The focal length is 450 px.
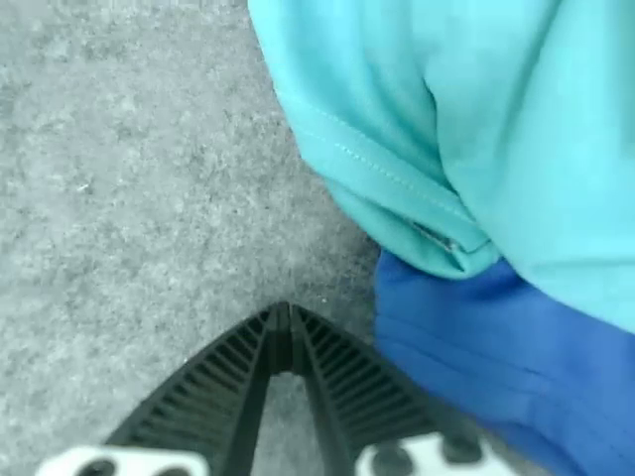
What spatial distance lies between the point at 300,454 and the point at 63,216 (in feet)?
0.352

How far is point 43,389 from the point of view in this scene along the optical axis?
0.446ft

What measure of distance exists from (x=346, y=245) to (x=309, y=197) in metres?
0.021

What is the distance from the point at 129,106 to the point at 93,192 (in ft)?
0.108

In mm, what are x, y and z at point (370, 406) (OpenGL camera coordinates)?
(11, -33, -89)

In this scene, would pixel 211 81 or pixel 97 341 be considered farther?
pixel 211 81

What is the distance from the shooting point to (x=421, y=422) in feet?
0.277

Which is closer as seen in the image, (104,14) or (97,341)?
(97,341)

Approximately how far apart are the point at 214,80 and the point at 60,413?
0.119 meters

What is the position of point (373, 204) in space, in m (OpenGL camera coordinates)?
(0.016, 0.010, -0.128)

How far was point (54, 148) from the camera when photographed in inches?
5.98

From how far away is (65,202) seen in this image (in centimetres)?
14.9

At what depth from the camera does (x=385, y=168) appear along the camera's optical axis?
0.407ft

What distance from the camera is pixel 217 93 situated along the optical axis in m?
0.161

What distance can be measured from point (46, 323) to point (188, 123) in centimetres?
8.0

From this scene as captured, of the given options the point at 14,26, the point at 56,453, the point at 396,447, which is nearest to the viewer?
the point at 396,447

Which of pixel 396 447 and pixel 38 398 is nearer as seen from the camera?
pixel 396 447

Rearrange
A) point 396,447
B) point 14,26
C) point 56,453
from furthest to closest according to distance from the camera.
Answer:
point 14,26 → point 56,453 → point 396,447

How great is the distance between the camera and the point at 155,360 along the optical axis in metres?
0.140

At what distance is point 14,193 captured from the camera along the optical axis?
14.8cm

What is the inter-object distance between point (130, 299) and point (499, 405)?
0.113 m

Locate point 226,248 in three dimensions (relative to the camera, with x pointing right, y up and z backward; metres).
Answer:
(-0.030, -0.003, -0.149)

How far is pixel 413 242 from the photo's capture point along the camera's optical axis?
12.7cm
